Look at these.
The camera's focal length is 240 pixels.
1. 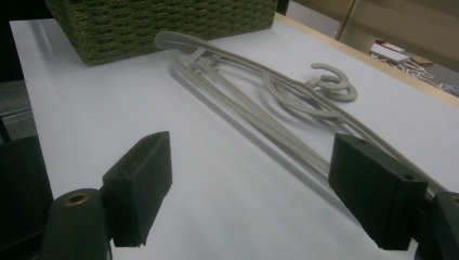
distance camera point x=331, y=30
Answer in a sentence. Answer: From the viewpoint of this photo, point x=331, y=30 is 82.8 inches away.
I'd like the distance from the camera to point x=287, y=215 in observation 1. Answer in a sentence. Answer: The camera sees point x=287, y=215 in observation 1 at a depth of 7.9 inches.
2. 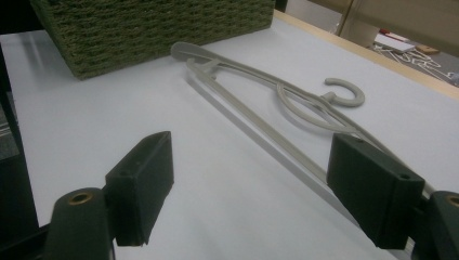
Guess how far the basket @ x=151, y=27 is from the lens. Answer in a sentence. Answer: The distance between the lens and the basket @ x=151, y=27 is 13.4 inches.
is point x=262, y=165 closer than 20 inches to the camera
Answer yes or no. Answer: yes
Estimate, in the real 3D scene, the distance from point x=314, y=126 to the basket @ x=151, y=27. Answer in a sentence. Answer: Point x=314, y=126 and the basket @ x=151, y=27 sit about 10.4 inches from each other.
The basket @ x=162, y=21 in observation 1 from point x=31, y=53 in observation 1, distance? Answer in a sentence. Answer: The segment joining the basket @ x=162, y=21 in observation 1 and point x=31, y=53 in observation 1 has a length of 7.8 inches.
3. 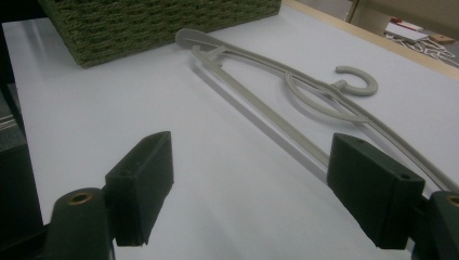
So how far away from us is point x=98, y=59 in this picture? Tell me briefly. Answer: The depth of point x=98, y=59 is 12.5 inches.
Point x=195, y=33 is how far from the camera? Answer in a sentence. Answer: Relative to the camera, point x=195, y=33 sits at a depth of 13.6 inches.
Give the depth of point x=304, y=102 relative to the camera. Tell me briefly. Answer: Point x=304, y=102 has a depth from the camera of 10.5 inches.
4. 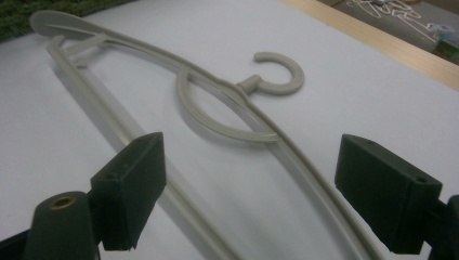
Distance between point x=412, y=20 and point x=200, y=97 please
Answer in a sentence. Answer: In the real scene, point x=412, y=20 and point x=200, y=97 are separated by 89.7 inches, point to point.
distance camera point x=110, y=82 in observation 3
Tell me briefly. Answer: The scene depth at point x=110, y=82 in observation 3 is 11.6 inches.
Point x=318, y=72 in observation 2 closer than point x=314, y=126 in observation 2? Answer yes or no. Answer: no
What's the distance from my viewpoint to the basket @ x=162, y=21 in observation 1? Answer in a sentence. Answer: In camera coordinates, the basket @ x=162, y=21 in observation 1 has a depth of 14.2 inches.
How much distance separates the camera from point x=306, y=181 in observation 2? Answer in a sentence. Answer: The photo places point x=306, y=181 in observation 2 at a depth of 8.9 inches.
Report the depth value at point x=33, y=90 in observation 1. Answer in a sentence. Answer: The z-distance from the camera to point x=33, y=90 in observation 1 is 11.3 inches.
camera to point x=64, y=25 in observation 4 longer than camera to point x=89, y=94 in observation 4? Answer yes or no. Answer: yes
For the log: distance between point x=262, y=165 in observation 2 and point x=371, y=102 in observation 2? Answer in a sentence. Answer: The straight-line distance between point x=262, y=165 in observation 2 and point x=371, y=102 in observation 2 is 7.9 inches.
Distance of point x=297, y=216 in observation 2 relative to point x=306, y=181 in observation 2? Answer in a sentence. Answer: Taking depth into account, point x=306, y=181 in observation 2 and point x=297, y=216 in observation 2 are 1.5 inches apart.
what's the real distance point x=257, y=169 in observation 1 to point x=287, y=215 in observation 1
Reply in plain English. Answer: Straight-line distance, point x=257, y=169 in observation 1 to point x=287, y=215 in observation 1: 2.0 inches.
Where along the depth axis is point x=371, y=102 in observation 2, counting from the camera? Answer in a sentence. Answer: The range from the camera to point x=371, y=102 in observation 2 is 12.8 inches.
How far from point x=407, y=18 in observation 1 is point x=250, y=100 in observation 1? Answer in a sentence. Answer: The actual distance between point x=250, y=100 in observation 1 and point x=407, y=18 in observation 1 is close to 63.6 inches.
